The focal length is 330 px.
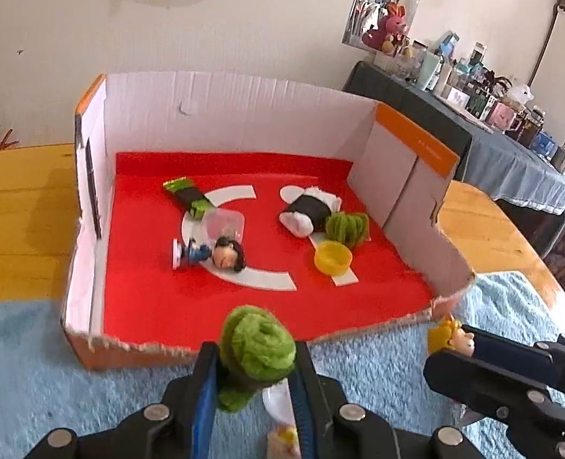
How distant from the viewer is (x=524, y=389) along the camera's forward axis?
8.1cm

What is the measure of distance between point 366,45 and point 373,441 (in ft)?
4.78

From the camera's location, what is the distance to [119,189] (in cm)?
27.7

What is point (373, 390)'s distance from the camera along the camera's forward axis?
19.1 cm

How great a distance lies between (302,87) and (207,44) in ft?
3.10

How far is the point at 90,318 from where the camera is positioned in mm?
172

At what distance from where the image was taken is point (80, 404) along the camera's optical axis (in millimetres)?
135

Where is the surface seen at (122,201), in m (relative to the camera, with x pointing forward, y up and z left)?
(0.267, 0.028, 0.141)

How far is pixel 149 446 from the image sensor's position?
0.190 feet

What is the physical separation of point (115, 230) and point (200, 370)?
0.618 feet

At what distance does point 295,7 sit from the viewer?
1022mm

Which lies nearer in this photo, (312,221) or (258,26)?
(312,221)

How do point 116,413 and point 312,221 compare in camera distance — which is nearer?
point 116,413

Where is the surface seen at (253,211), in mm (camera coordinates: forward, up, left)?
(301, 16, 27)

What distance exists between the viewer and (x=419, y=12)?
3.602 feet

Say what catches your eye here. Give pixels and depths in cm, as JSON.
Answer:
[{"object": "green yarn ball", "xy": [257, 352], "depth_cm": 9.5}, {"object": "dark-haired figurine", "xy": [210, 255], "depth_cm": 22.8}, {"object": "cluttered sideboard", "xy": [515, 160], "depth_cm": 87.2}, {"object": "yellow cap", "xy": [333, 257], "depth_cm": 27.2}, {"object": "black-and-white plush", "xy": [309, 213], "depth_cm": 29.1}]

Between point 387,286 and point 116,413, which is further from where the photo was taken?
point 387,286

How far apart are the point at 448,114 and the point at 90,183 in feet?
3.26
